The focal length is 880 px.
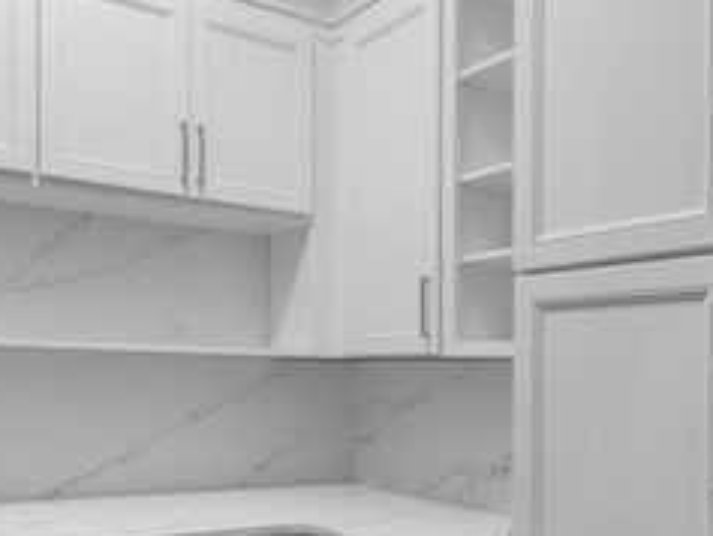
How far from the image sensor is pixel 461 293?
233cm

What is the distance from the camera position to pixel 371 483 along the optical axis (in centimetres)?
298

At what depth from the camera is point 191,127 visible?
2.47m

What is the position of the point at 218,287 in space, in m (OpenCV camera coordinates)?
(-0.46, 0.07, 2.84)

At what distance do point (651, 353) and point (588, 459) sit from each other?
23 centimetres

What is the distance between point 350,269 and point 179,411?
704mm

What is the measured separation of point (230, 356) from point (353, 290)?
0.45 m

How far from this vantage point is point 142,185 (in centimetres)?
236

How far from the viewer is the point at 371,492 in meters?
2.87

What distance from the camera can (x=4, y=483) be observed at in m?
2.36

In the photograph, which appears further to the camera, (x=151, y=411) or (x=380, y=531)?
(x=151, y=411)

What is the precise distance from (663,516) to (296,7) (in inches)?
74.5

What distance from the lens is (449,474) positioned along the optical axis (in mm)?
2664

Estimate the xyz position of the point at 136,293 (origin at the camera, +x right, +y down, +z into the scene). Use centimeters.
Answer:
(-69, 8, 268)

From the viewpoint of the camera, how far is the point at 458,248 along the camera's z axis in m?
2.33

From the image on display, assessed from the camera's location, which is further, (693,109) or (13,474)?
(13,474)

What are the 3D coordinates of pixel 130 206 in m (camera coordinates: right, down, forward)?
(-0.65, -0.17, 2.48)

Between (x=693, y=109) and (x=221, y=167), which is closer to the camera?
(x=693, y=109)

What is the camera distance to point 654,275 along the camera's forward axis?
1.46 m

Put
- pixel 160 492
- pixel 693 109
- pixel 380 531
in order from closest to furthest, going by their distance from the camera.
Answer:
pixel 693 109 < pixel 380 531 < pixel 160 492

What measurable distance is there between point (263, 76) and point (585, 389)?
149 cm

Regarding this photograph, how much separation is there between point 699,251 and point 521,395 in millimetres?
440

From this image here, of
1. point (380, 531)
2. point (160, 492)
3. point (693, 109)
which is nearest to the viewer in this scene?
point (693, 109)
